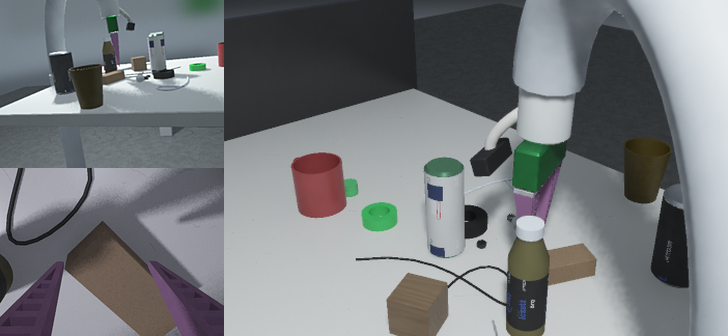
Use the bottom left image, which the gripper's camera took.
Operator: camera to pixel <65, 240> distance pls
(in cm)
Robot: 16.0 centimeters.
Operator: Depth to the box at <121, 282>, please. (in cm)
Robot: The camera is 14.7 centimeters from the box at <121, 282>.
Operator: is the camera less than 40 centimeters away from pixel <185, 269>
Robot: Yep
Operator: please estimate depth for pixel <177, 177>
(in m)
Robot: Around 0.154 meters.
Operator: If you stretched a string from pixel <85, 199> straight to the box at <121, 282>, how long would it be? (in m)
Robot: I'd say 0.064 meters.
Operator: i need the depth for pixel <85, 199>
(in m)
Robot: The camera is 0.151 meters from pixel <85, 199>.
